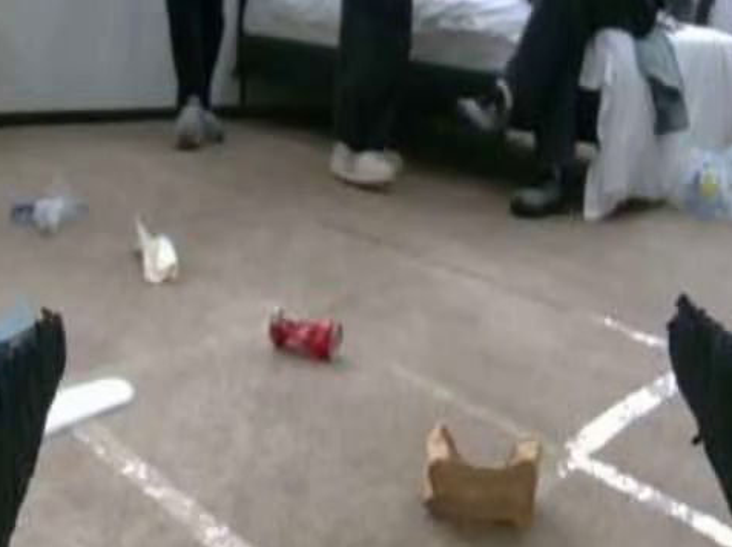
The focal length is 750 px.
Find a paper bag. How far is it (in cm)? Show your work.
Position in the image: (482, 481)
Edges: (425, 473), (537, 486)
Span in pixels = √((537 - 425)² + (486 - 473)²) = 113 px
Physical span ≈ 14.0 cm
Distance from the camera = focal length · physical span / span in pixels = 750 · 14.0 / 113 = 92.9 cm
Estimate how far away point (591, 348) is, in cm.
153.6
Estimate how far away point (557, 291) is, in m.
1.865
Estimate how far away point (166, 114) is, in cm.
355.8
